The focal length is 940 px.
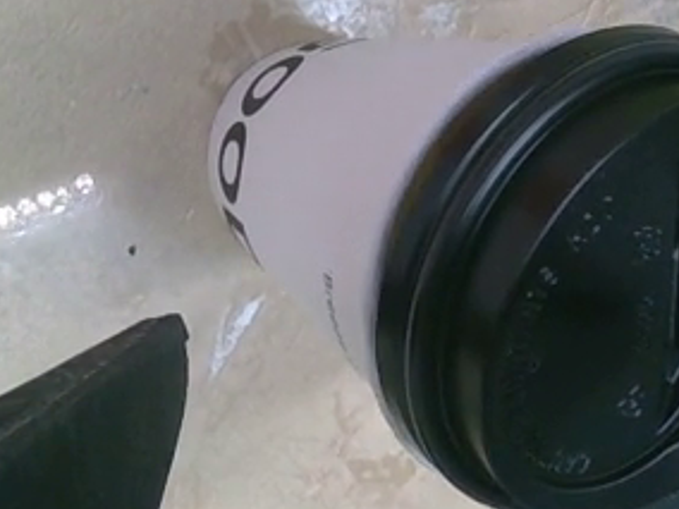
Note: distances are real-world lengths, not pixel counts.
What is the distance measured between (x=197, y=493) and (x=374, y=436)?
5.7 cm

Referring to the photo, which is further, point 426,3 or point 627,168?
point 426,3

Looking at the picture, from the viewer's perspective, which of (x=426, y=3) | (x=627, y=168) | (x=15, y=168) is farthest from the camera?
(x=426, y=3)

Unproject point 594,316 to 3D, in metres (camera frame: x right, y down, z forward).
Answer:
(0.040, 0.010, 0.142)

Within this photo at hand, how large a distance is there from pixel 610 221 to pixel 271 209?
8.4cm

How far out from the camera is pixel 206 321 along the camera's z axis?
26.2 cm

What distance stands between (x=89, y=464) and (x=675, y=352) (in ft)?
0.309

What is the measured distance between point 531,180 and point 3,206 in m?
0.141

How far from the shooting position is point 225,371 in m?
0.270

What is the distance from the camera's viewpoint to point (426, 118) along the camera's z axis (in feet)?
0.502

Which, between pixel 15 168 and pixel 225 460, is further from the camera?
pixel 225 460

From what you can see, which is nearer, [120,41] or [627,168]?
[627,168]

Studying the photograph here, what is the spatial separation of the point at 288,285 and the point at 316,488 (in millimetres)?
116

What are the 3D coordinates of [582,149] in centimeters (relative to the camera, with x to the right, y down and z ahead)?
(3.6, -1.6, 13.4)

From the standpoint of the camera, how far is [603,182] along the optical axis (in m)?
0.133

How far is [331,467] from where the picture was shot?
29.6 cm

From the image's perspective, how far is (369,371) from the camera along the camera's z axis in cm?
15.5

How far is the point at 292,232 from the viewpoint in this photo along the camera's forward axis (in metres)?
0.186

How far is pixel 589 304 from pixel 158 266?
0.139 meters

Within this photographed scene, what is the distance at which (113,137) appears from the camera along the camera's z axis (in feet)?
0.776

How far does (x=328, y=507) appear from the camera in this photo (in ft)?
0.985

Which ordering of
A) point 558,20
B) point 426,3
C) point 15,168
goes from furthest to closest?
point 558,20 → point 426,3 → point 15,168

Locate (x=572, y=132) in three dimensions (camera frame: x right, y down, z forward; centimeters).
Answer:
(3.5, -1.8, 13.7)
